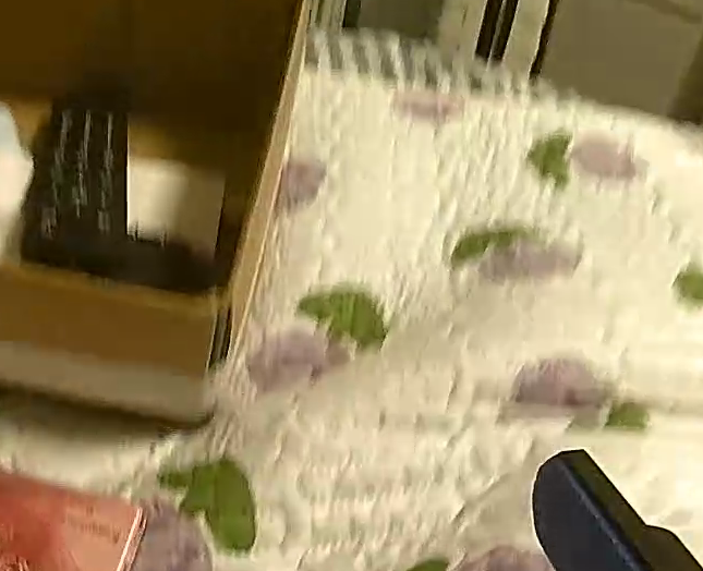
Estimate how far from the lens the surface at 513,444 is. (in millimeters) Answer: 247 mm.
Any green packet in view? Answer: No.
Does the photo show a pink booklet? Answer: Yes.
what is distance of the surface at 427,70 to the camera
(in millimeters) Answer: 451 mm.
